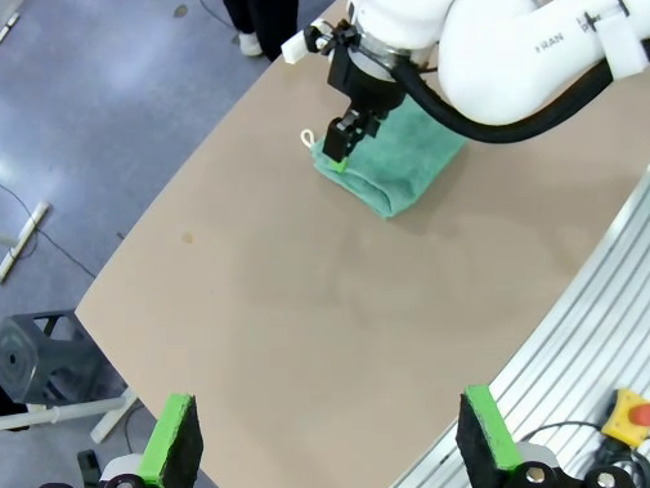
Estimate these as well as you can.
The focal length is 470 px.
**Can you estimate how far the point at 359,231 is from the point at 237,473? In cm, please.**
41.8

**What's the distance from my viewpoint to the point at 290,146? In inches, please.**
29.1

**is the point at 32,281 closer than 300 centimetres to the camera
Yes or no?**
yes

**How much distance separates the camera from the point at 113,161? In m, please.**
1.913

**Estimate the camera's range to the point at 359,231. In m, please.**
0.685

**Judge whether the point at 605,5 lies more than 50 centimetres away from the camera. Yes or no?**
no

